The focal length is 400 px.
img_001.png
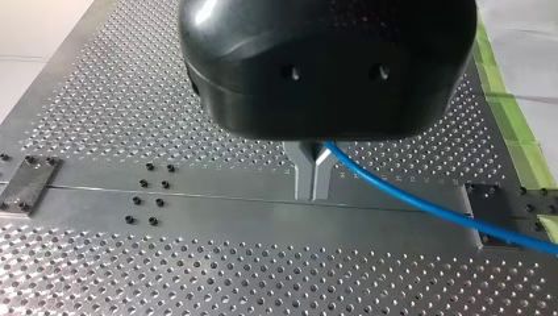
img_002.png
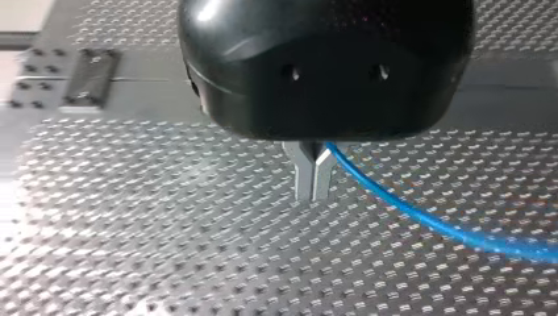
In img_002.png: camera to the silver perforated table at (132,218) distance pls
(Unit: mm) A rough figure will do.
418 mm.
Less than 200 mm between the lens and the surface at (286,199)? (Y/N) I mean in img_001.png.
N
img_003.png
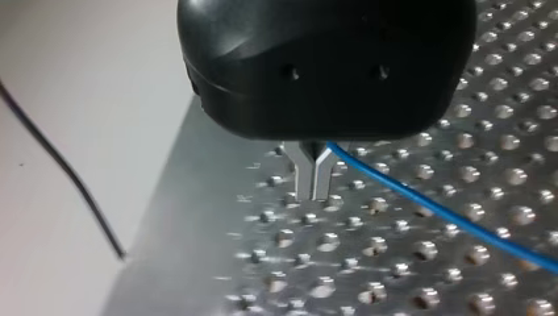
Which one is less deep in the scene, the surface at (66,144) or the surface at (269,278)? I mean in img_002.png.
The surface at (269,278) is nearer.
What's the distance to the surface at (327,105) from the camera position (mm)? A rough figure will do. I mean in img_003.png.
I'd say 82 mm.
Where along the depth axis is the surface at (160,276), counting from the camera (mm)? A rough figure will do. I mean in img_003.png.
The camera is 179 mm from the surface at (160,276).
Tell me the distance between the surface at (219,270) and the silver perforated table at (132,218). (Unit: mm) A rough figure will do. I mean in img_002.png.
Looks like 111 mm.
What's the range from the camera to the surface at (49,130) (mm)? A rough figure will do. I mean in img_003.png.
Depth: 246 mm.
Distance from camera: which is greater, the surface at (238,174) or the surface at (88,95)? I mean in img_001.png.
I think the surface at (88,95).
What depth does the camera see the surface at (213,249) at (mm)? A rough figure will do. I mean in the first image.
The camera is 492 mm from the surface at (213,249).
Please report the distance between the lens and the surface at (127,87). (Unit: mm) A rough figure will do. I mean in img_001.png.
It's 692 mm away.
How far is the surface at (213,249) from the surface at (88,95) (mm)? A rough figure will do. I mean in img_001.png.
Approximately 376 mm.
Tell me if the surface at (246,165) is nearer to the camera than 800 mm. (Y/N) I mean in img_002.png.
Y
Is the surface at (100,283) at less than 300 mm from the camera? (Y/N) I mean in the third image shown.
Y
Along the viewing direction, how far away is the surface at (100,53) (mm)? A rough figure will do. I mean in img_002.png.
Somewhere near 534 mm.
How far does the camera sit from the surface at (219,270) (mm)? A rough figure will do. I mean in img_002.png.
The depth is 387 mm.
